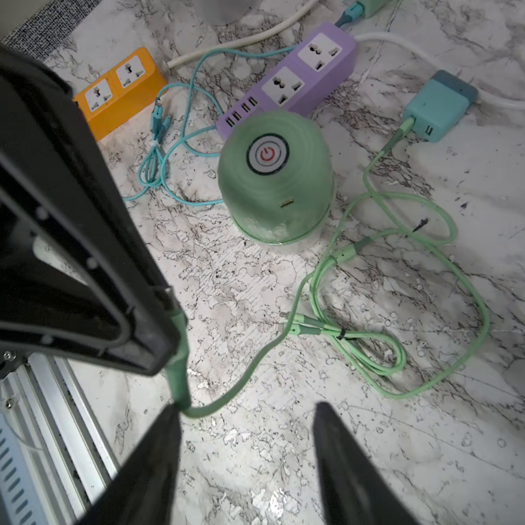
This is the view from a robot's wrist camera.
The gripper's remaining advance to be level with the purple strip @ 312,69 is 11.4 in.
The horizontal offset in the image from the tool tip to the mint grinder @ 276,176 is 0.7 in to the right.
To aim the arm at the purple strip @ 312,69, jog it 2.5 in to the right and 4.4 in up.
